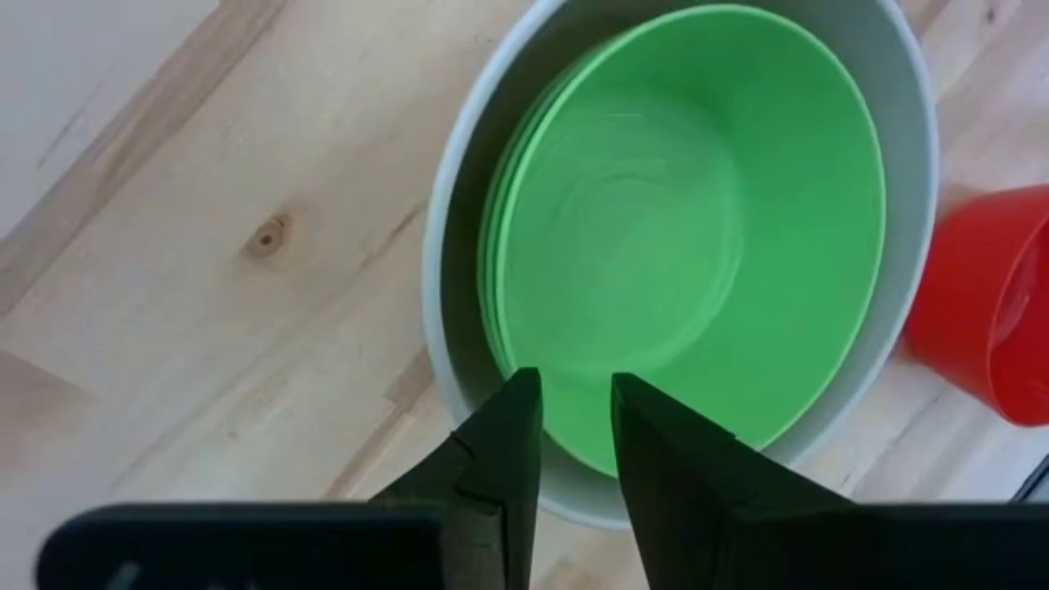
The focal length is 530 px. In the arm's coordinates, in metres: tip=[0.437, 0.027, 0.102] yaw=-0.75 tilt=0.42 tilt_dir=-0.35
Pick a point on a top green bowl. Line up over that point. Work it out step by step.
Top green bowl: at (690, 222)
Where the gripper would land: (465, 313)
Offset right in the picture ≈ 0.064 m
Offset up in the picture ≈ 0.032 m
Picture right, in the arm's axes = (cos(yaw), sin(yaw)) = (cos(-0.75), sin(-0.75)) = (0.732, -0.682)
Picture up, in the arm's axes = (-sin(yaw), cos(yaw)) = (0.682, 0.732)
Move = offset right × picture right + offset up × picture up = 0.064 × (0.732, -0.682) + 0.032 × (0.682, 0.732) = (0.069, -0.020) m
Goal = tip + move = (0.437, 0.027) + (0.069, -0.020) = (0.506, 0.007) m
Distance to move = √(0.069² + (-0.020)²) = 0.072 m
Lined up already (within 0.02 m)? 0.072 ≥ 0.02, so no
